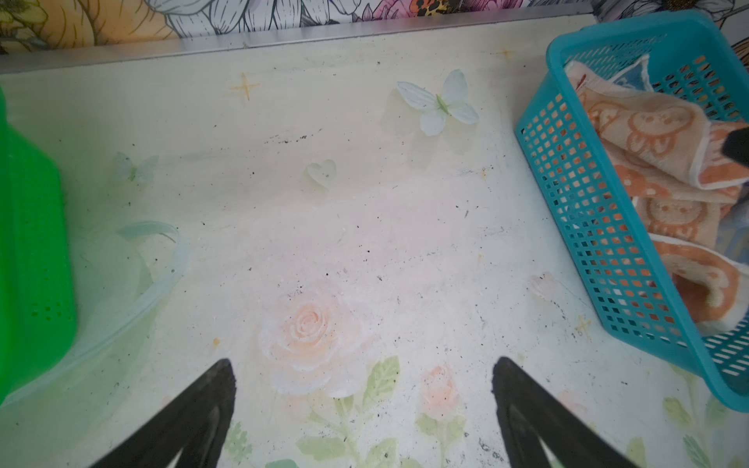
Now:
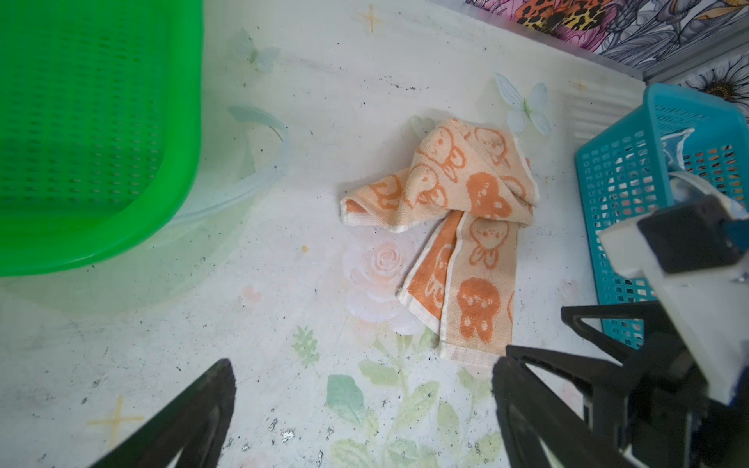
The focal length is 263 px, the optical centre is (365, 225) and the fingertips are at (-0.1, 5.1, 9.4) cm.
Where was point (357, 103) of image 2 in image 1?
[246, 176]
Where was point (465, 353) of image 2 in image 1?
[422, 397]
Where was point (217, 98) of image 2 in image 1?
[104, 226]
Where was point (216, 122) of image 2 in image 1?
[108, 249]
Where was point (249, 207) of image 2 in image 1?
[153, 319]
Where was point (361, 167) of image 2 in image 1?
[261, 238]
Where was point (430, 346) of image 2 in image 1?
[376, 402]
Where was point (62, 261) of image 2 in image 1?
out of view
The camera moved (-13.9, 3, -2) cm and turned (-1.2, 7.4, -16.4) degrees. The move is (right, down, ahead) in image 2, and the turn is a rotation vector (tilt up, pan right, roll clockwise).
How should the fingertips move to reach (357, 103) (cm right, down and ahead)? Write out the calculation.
Match in image 1: (246, 176)
Lens distortion: small
With the camera's turn undone = (246, 176) rotated by (1.2, -7.4, 16.4) degrees = (223, 128)
Disparity in x = 223 − 357 = -134 px
Pixels from centre = 223 − 365 = -142 px
Depth = (focal length × move right − pixels from centre × move ahead) / disparity = (263 × (-13.9) − (-142) × (-2)) / (-134) = (-3655.7 − 284) / (-134) = -3939.7 / (-134) = 29.4 cm
Right of the camera ≈ -0.8 cm
Down from the camera ≈ -12.7 cm
From the fingertips = (right, down, depth) − fingertips = (-0.8, -12.7, 29.4) − (-0.1, 5.1, 9.4) = (-0.7, -17.8, 20.0) cm
Between the fingers? no
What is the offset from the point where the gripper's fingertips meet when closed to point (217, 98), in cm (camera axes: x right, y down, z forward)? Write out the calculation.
Match in image 1: (104, 226)
Lens distortion: small
With the camera's turn undone = (104, 226) rotated by (1.2, -7.4, 16.4) degrees = (39, 129)
Disparity in x = 39 − 217 = -178 px
Pixels from centre = 39 − 365 = -326 px
Depth = (focal length × move right − pixels from centre × move ahead) / disparity = (263 × (-13.9) − (-326) × (-2)) / (-178) = (-3655.7 − 652) / (-178) = -4307.7 / (-178) = 24.2 cm
Right of the camera ≈ -13.6 cm
Down from the camera ≈ -10.9 cm
From the fingertips = (right, down, depth) − fingertips = (-13.6, -10.9, 24.2) − (-0.1, 5.1, 9.4) = (-13.5, -16.0, 14.8) cm
Between the fingers? no
